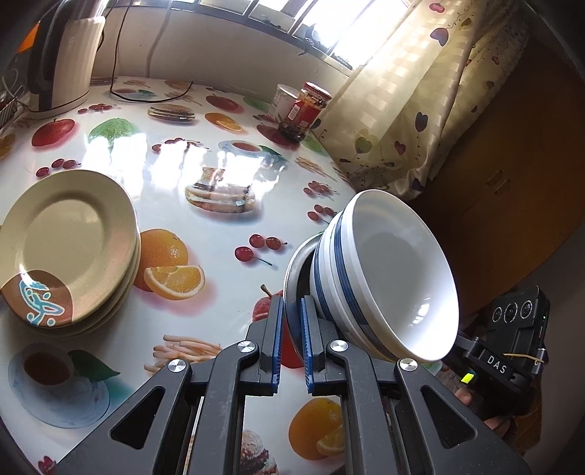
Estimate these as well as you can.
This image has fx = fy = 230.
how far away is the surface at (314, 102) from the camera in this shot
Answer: 38.8 cm.
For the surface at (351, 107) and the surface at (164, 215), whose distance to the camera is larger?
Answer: The surface at (351, 107).
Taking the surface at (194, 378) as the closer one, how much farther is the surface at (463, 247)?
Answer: 71.0 cm.
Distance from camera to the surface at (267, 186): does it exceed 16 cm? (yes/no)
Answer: Yes.
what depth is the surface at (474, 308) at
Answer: 72.4 cm.
